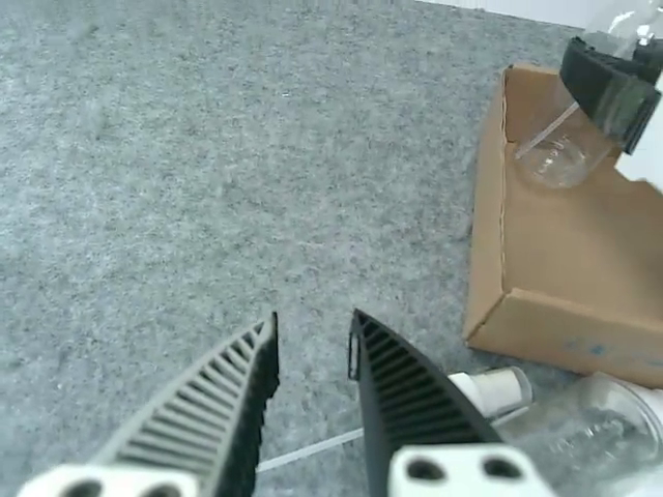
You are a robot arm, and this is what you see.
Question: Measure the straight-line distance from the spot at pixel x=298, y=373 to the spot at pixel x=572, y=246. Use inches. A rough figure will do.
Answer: Approximately 8 in

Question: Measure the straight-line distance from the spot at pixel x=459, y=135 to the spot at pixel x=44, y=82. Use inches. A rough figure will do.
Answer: Approximately 13 in

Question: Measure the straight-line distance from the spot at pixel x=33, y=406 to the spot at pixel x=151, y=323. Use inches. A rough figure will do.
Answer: Approximately 3 in

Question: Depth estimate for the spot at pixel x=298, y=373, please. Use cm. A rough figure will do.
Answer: Approximately 25 cm

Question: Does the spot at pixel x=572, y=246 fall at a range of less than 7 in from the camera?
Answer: Nope

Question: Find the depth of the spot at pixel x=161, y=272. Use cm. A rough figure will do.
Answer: Approximately 28 cm

